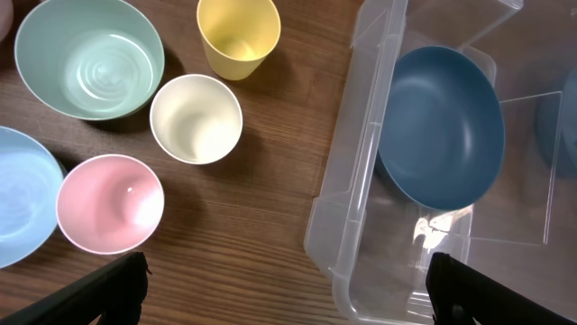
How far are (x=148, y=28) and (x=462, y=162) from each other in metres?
0.413

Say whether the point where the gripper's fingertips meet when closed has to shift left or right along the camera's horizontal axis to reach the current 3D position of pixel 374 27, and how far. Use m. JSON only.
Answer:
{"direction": "right", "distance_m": 0.086}

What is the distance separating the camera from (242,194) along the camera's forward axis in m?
0.337

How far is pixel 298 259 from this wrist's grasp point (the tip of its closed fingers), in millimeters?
266

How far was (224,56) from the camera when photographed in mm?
262

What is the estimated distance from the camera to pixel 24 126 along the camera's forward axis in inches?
11.30

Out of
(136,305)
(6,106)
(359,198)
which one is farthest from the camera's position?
(6,106)

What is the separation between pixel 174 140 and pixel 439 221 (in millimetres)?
358

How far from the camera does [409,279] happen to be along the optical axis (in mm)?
384

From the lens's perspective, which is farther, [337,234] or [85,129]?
[85,129]

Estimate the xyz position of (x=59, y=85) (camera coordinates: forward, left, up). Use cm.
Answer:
(29.0, 23.0, 7.8)

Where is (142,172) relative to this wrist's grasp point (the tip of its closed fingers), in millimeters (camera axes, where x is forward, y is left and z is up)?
(177, 136, 25)

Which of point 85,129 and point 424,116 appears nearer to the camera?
point 85,129

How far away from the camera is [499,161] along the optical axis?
0.363m

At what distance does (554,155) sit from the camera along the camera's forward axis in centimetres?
34.3

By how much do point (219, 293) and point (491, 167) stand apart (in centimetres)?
36.5

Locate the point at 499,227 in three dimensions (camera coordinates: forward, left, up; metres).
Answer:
(0.431, -0.311, -0.094)

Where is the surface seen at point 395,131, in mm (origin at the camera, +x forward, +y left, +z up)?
(391, -141, 43)

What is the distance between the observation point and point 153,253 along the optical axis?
12.11 inches

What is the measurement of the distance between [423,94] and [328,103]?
0.466ft

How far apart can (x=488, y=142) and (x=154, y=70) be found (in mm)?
419

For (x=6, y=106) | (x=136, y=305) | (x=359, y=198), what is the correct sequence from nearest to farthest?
1. (x=136, y=305)
2. (x=359, y=198)
3. (x=6, y=106)

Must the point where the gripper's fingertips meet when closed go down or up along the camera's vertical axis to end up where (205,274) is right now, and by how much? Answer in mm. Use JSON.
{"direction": "down", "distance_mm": 88}

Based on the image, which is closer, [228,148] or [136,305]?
[136,305]

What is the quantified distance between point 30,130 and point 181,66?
16.2cm

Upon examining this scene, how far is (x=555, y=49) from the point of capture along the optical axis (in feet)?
1.170

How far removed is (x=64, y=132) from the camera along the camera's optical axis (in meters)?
0.295
